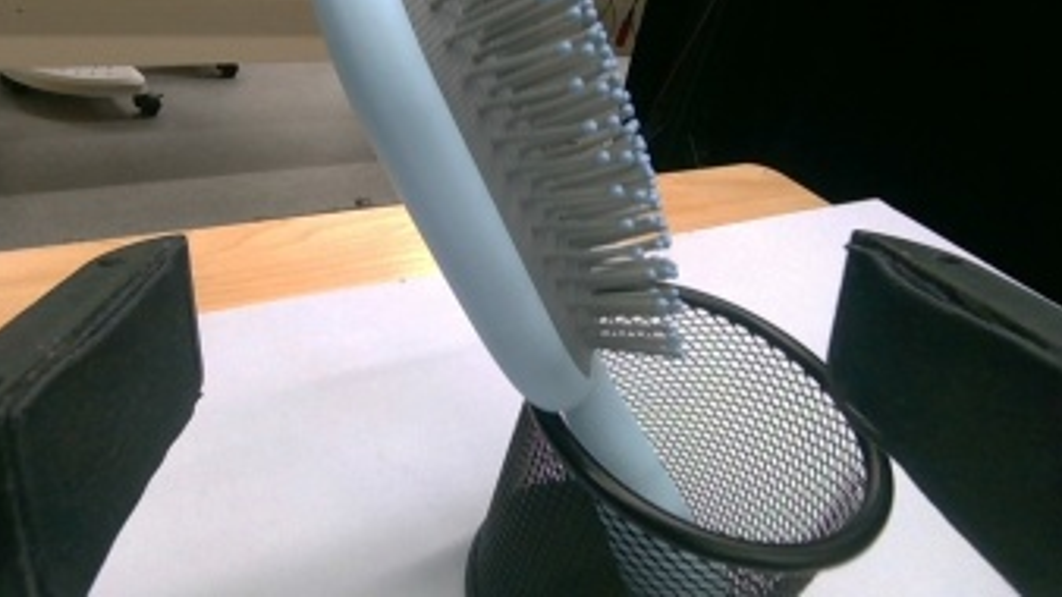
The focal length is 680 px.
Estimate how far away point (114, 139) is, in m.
1.614
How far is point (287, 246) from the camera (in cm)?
38.6
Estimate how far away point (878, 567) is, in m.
0.247
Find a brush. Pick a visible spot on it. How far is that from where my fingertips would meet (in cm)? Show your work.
Where the fingertips would meet: at (499, 265), depth: about 11.4 cm
Brush: at (466, 39), depth: about 10.7 cm
Ahead = object depth - fingertip depth = 10.7 - 11.4 = -0.7 cm
Right of the fingertips: about -0.6 cm
Down from the fingertips: about -3.6 cm
Straight-line distance = sqrt(ahead^2 + right^2 + down^2) = sqrt((-0.7)^2 + (-0.6)^2 + (-3.6)^2) = 3.7 cm
